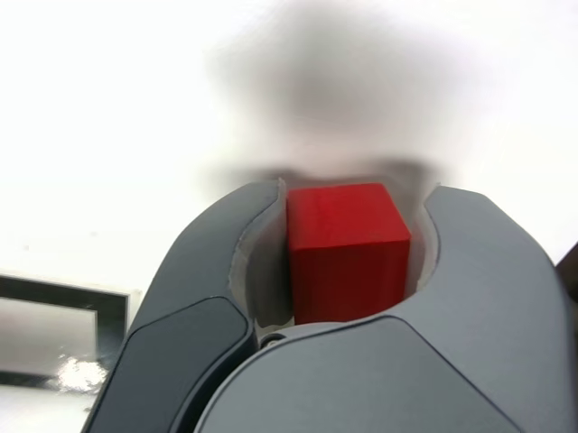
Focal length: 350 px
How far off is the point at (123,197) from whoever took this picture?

16 centimeters

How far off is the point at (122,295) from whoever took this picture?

20 centimeters

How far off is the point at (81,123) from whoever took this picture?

14 centimeters

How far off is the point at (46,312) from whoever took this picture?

20 centimeters

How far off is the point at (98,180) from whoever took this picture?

16 centimeters

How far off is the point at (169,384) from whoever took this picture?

6 centimeters

